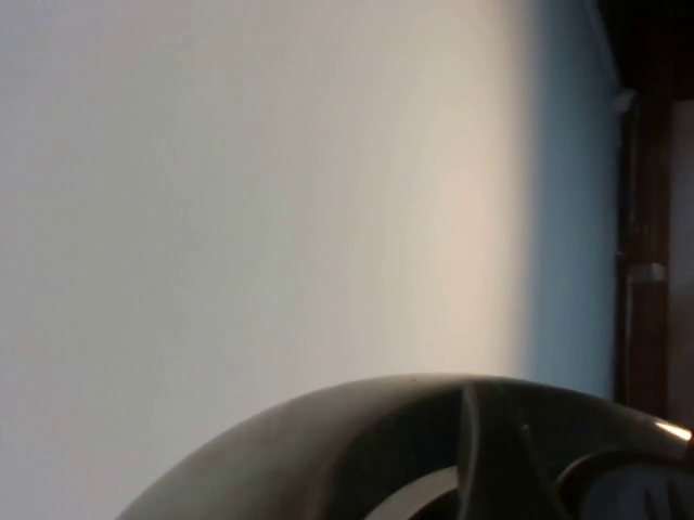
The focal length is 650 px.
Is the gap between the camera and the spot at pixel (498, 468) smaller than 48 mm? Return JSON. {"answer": false}
